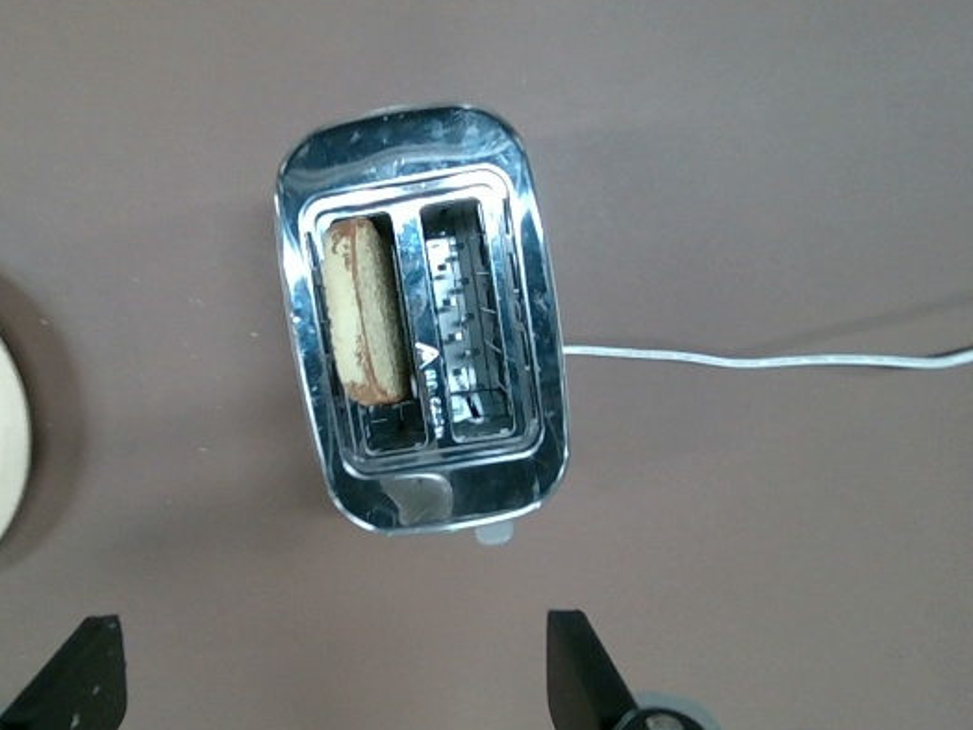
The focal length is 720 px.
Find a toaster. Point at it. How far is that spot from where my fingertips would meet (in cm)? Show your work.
Where the fingertips would meet: pixel (337, 625), depth ≈ 16.4 cm
Toaster: pixel (421, 315), depth ≈ 41.8 cm
Forward = object depth − fingertip depth = 41.8 − 16.4 = 25.4 cm
Right of the fingertips ≈ 3.2 cm
Down from the fingertips ≈ -8.8 cm
Distance = √(forward² + right² + down²) = √(25.4² + 3.2² + (-8.8)²) = 27.1 cm
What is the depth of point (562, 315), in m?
0.591
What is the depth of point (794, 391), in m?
0.590
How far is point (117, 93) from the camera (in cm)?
58.4
